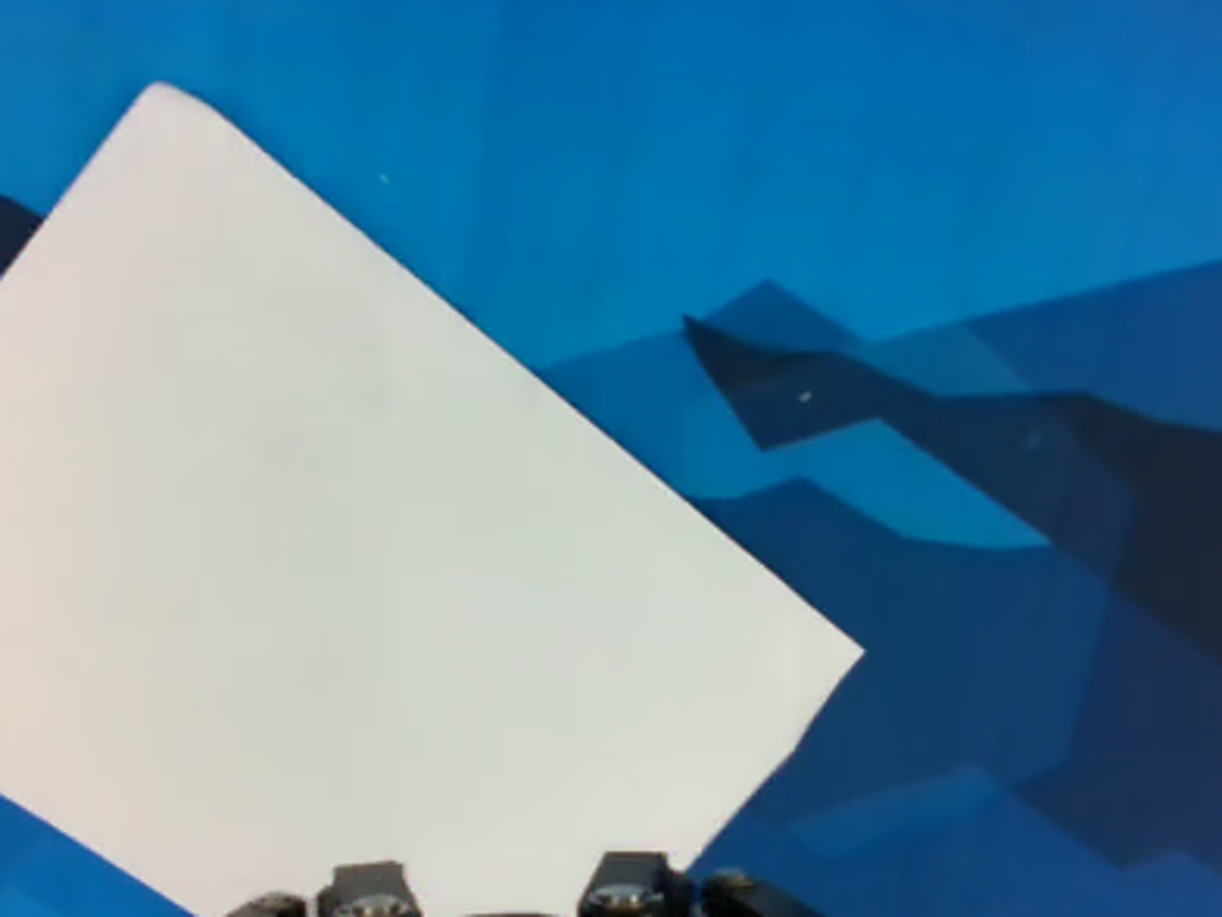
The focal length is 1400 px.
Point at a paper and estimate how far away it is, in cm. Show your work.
Position in the image: (235, 566)
Edge pixels: (125, 864), (514, 361)
Size in pixels = sqrt((514 - 125)^2 + (864 - 361)^2) = 636 px
True size ≈ 21.0 cm
Depth = focal length * true size / size in pixels = 1400 * 21.0 / 636 = 46.2 cm
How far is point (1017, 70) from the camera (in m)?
0.45
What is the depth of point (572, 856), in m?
0.50
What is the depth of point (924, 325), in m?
0.47
